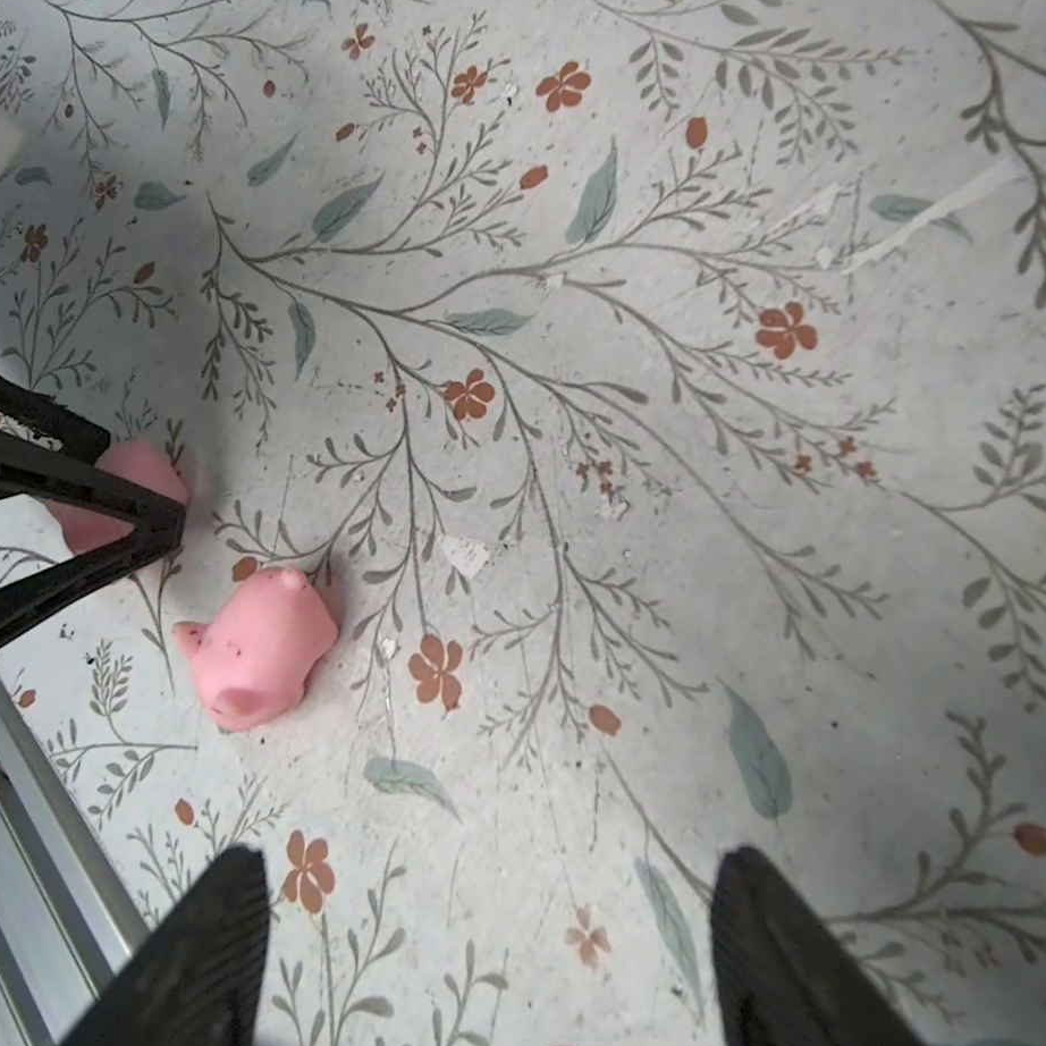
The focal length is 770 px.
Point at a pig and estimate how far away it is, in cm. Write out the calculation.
Pixel: (254, 656)
Opposite edges: (228, 601), (297, 704)
Span in pixels = √((297 − 228)² + (704 − 601)²) = 124 px
Actual span ≈ 3.3 cm
Depth = focal length × actual span ÷ span in pixels = 770 × 3.3 ÷ 124 = 20.5 cm
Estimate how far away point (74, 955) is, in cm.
24.1
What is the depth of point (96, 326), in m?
0.313
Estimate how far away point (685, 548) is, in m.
0.188
